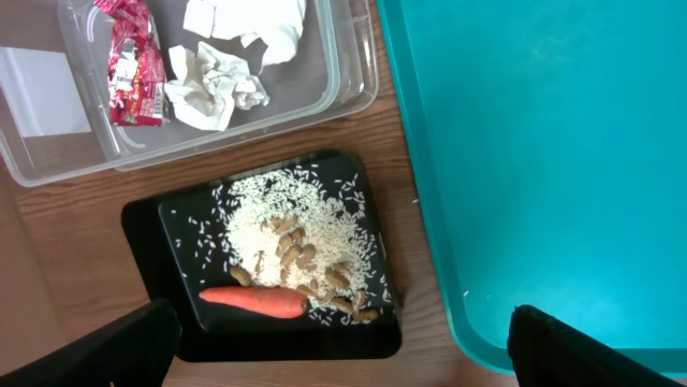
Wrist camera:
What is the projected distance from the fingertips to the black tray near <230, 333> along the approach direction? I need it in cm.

22.0 centimetres

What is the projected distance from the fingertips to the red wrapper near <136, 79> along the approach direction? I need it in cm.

27.3 centimetres

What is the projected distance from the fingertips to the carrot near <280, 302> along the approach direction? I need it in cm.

19.2 centimetres

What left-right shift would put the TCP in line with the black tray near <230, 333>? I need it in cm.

13.2 centimetres left

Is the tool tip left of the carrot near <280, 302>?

no

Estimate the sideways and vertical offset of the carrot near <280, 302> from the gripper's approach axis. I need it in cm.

6.3 centimetres left, 17.6 centimetres down

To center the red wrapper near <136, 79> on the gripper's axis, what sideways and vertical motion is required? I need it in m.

0.198 metres left, 0.026 metres up

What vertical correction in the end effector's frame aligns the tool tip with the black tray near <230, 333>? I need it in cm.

25.0 centimetres down

